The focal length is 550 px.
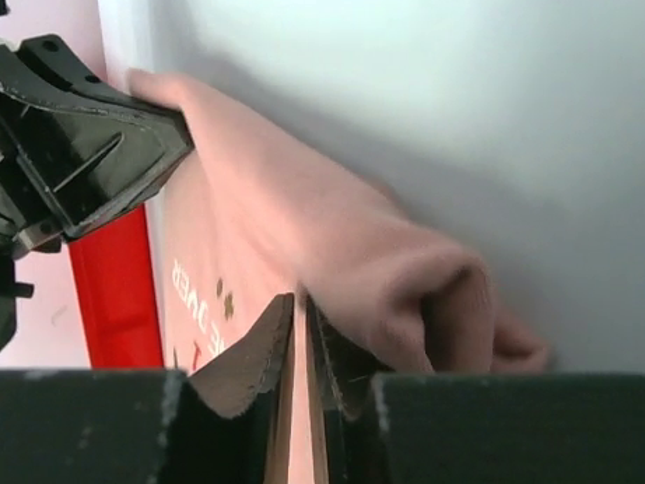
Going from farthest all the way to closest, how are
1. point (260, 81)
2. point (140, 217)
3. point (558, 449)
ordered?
point (140, 217) → point (260, 81) → point (558, 449)

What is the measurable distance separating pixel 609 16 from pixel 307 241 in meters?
0.092

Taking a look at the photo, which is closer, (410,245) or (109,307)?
(410,245)

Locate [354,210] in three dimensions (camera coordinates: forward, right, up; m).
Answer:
(0.155, 0.009, 0.008)

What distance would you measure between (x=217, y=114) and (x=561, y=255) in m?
0.151

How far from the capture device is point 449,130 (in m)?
0.136

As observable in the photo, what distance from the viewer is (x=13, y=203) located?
26.8 centimetres

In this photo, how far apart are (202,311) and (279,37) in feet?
0.423

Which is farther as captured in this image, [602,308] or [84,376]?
[602,308]

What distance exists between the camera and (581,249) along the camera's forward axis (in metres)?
0.108

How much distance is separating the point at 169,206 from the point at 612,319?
0.747 feet

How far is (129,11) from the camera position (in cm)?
45.3

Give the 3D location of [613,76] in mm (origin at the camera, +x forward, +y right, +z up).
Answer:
(97, 52, 30)

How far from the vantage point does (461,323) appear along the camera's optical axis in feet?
0.416

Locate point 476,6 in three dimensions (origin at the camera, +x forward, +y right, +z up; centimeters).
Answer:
(12.1, 3.5, 5.3)

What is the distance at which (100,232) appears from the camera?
1.746ft

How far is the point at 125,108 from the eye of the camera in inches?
10.06

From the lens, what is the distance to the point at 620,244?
101 mm

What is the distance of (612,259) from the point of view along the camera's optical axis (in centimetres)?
10.3

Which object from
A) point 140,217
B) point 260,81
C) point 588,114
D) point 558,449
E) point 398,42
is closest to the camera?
point 558,449

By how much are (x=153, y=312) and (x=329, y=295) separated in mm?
501

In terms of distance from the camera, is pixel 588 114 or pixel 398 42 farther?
pixel 398 42
